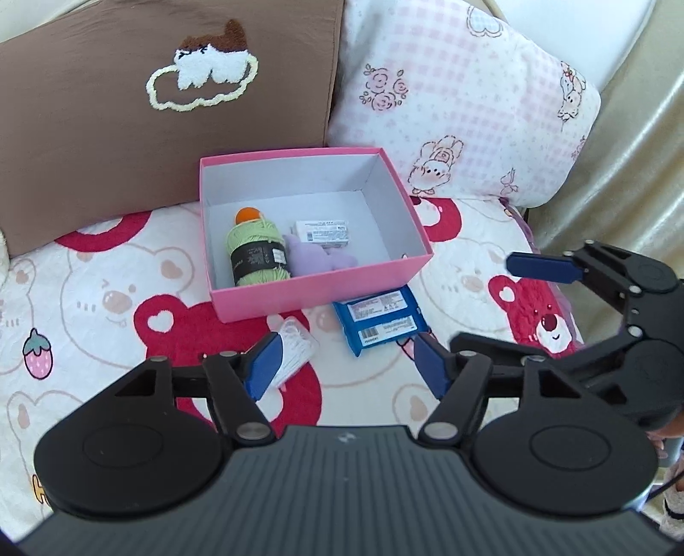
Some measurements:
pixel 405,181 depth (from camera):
58.3 cm
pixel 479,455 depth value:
5.0 cm
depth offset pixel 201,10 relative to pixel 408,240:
-18.0 cm
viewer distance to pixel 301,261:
44.3 cm
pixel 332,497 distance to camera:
4.3 cm
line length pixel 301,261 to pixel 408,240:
16.0 cm
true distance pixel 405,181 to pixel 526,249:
31.4 cm
